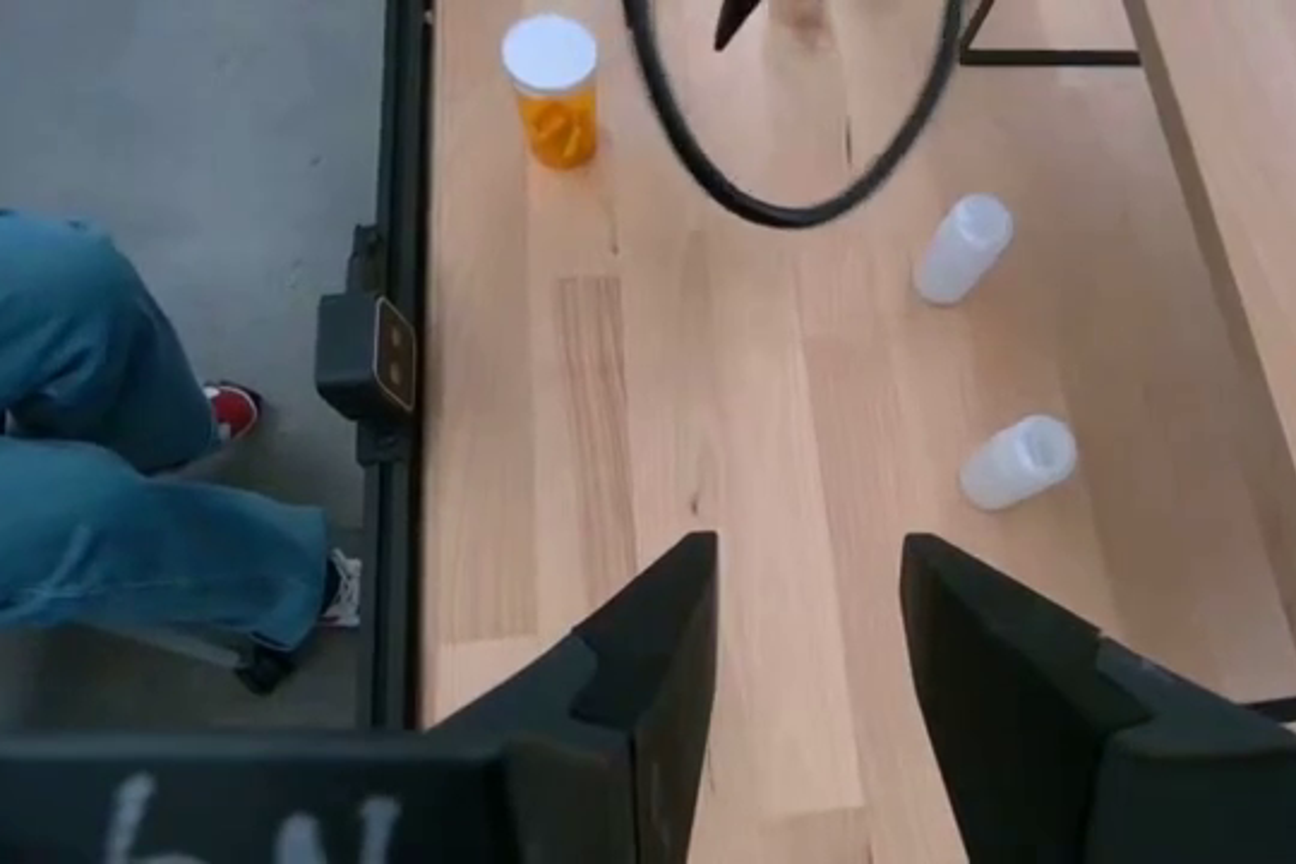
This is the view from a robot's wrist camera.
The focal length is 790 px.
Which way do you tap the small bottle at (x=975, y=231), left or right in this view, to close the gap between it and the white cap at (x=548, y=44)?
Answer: Left
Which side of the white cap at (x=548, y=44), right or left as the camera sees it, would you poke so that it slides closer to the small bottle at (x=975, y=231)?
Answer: Left
